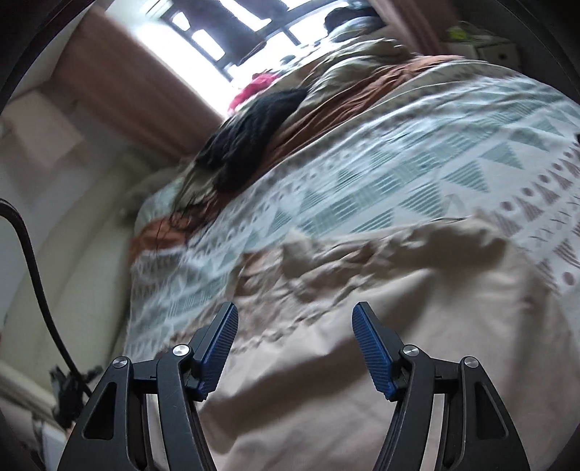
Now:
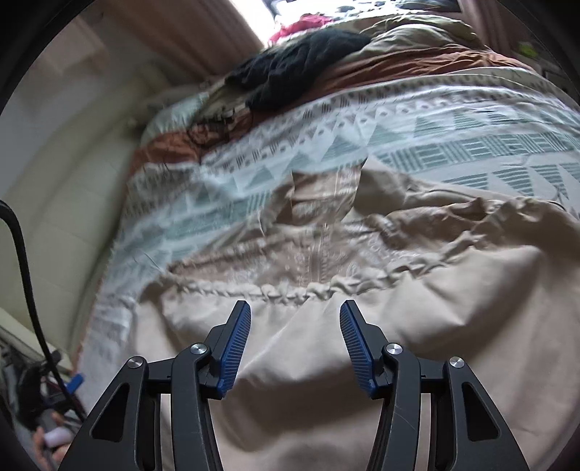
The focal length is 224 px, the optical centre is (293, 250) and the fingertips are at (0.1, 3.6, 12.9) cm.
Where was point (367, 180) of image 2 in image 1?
[286, 252]
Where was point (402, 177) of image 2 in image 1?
[312, 242]
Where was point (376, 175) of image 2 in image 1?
[290, 246]
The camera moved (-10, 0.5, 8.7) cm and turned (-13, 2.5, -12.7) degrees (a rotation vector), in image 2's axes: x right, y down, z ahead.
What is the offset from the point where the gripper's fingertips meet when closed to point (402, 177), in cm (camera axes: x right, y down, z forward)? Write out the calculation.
In image 1: (312, 242)
Lens distortion: too large to triangulate
Estimated depth: about 22.3 cm
Right of the camera: about 12.5 cm
Down from the camera: about -8.3 cm
Offset = (right, down, depth) - fingertips = (12.5, -8.3, 22.3) - (0.1, 3.6, 12.9) = (12.4, -11.9, 9.4) cm
Between the fingers? no
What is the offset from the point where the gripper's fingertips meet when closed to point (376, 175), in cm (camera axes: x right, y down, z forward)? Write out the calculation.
In image 1: (290, 246)
Lens distortion: too large to triangulate
Estimated depth: about 23.1 cm
Right of the camera: about 9.5 cm
Down from the camera: about -8.5 cm
Offset = (right, down, depth) - fingertips = (9.5, -8.5, 23.1) - (0.1, 3.6, 12.9) = (9.4, -12.1, 10.2) cm
Between the fingers? no
